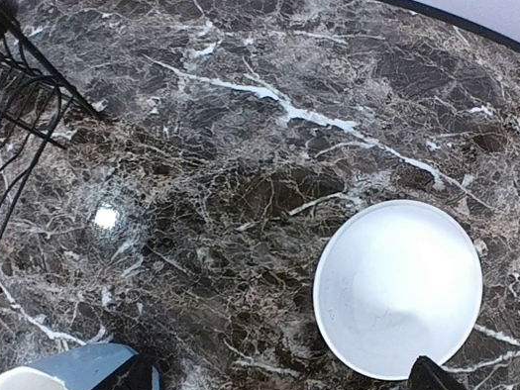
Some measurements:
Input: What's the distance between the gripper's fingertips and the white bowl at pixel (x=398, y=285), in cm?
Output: The straight-line distance between the gripper tips and the white bowl at pixel (x=398, y=285) is 16.1 centimetres.
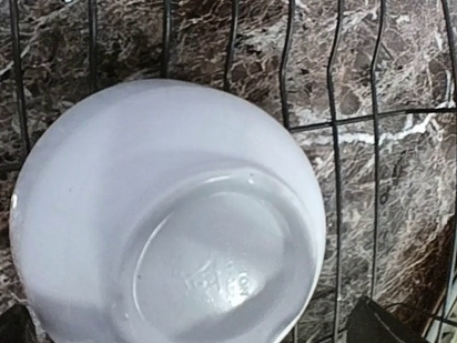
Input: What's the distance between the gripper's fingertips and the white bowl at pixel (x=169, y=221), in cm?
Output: The straight-line distance between the gripper tips and the white bowl at pixel (x=169, y=221) is 3.2 centimetres.
